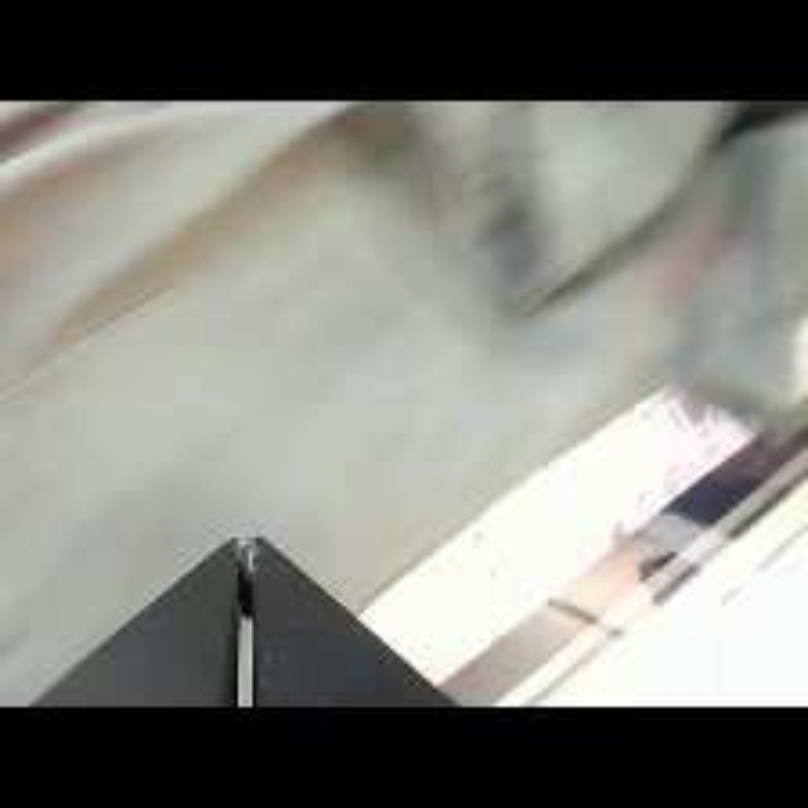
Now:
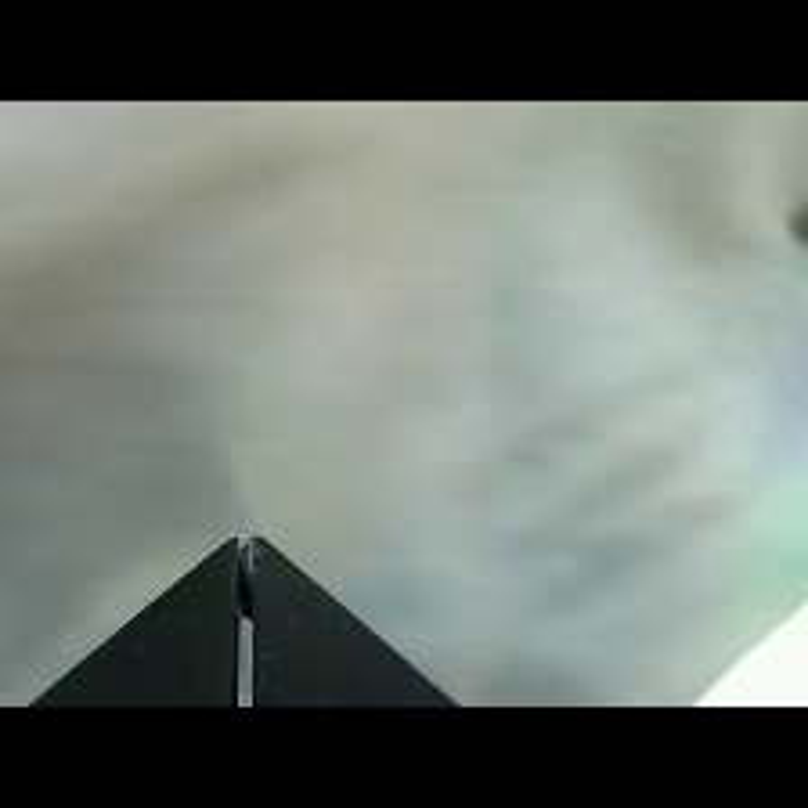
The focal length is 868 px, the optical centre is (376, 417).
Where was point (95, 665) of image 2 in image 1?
on the gripper
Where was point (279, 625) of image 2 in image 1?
on the gripper
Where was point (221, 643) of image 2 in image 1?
on the gripper
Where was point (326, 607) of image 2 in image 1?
on the gripper
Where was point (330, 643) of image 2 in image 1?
on the gripper
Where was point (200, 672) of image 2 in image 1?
on the gripper
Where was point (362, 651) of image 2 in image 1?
on the gripper
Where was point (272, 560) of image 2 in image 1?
on the gripper
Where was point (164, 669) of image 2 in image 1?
on the gripper
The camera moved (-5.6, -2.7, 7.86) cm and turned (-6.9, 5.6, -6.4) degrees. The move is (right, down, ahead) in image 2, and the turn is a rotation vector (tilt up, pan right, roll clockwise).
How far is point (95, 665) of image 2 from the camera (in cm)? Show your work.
In image 1: it moves with the camera, so can't triangulate
Depth by eye ~ 10.7 cm
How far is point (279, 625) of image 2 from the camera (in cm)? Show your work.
In image 1: it moves with the camera, so can't triangulate
Depth by eye ~ 12.2 cm
